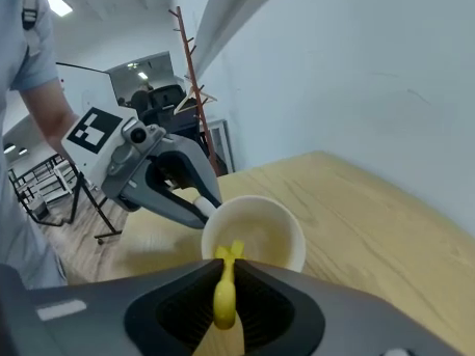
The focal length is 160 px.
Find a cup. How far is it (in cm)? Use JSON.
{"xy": [253, 230], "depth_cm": 13.7}
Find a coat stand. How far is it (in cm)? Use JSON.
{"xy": [188, 56], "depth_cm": 92.8}
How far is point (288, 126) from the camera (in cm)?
62.7
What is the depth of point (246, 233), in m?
0.137
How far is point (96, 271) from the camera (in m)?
1.062
